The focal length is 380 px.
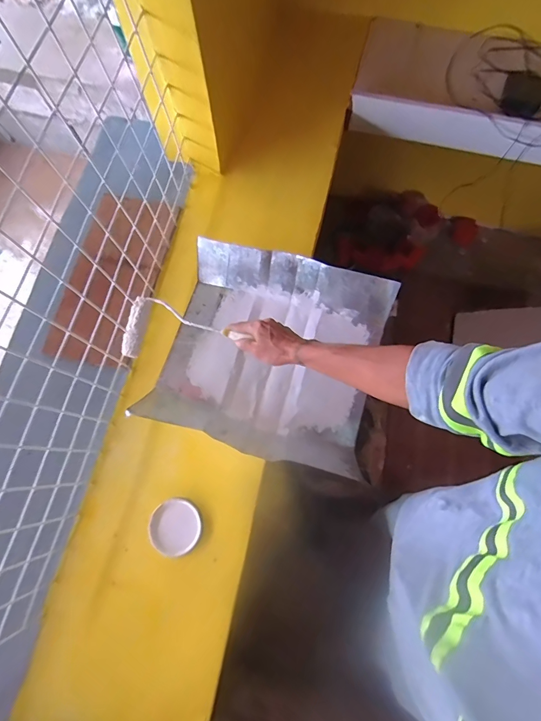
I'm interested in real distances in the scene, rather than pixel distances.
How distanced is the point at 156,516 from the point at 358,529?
816 mm

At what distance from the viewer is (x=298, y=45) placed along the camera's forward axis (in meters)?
1.016

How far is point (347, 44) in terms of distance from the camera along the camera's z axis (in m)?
1.010

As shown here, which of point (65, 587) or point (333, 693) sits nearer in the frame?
point (65, 587)

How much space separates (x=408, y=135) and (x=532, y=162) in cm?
32.3

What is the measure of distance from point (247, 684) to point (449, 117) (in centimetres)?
146.7

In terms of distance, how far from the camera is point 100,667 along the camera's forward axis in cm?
60.6

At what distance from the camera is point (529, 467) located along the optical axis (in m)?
0.389

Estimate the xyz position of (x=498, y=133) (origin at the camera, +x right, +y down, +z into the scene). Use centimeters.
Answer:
(53.7, -53.6, 87.2)

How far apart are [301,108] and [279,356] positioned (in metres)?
0.864

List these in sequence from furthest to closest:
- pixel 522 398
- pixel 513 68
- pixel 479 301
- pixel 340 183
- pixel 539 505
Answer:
pixel 479 301 > pixel 340 183 > pixel 513 68 > pixel 539 505 > pixel 522 398

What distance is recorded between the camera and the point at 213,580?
652mm

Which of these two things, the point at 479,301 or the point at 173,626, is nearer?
the point at 173,626

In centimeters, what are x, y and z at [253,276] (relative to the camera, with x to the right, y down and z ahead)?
(-3.5, -17.1, 75.5)

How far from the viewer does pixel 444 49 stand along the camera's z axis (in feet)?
2.975

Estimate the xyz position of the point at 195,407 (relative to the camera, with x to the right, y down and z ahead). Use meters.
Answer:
(-0.140, 0.087, 0.707)

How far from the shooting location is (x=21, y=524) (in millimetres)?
540

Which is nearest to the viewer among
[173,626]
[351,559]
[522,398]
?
[522,398]

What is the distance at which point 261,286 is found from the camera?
2.520 ft

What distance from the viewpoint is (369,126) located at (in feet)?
3.137

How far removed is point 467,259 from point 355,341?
113.8 centimetres

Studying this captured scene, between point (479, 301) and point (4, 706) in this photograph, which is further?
point (479, 301)

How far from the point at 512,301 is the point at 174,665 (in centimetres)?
180.5
